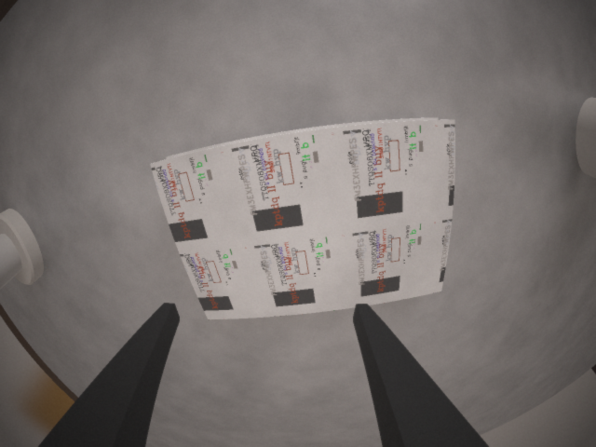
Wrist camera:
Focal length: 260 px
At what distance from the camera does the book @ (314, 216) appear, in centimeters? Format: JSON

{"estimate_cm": 14.2}

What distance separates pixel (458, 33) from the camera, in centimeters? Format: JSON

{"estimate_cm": 11.2}

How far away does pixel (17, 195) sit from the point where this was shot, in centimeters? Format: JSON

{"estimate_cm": 15.9}

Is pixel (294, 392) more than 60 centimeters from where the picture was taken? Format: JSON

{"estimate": false}

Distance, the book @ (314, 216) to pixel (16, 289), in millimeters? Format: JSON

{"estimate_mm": 442}

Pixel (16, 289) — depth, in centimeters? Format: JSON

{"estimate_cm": 21.8}

